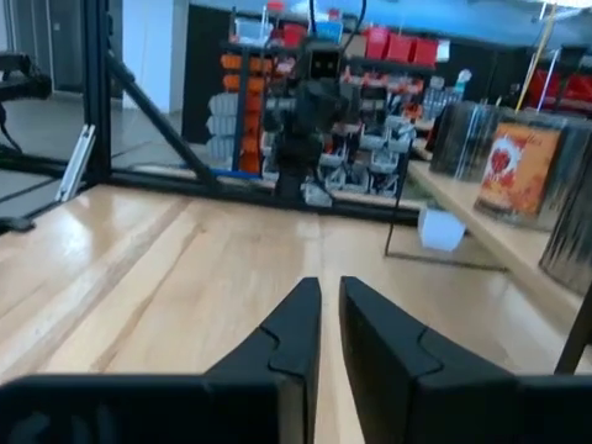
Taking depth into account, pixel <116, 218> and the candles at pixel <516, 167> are 0.539 meters apart.
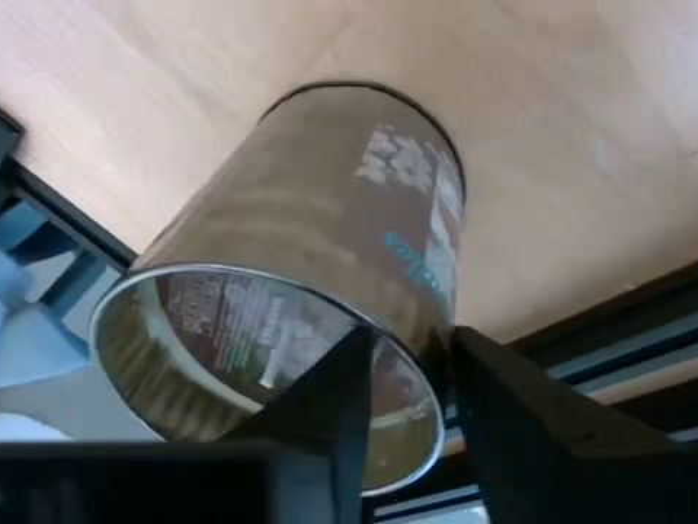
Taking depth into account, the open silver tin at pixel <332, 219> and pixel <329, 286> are 0.018 meters apart.
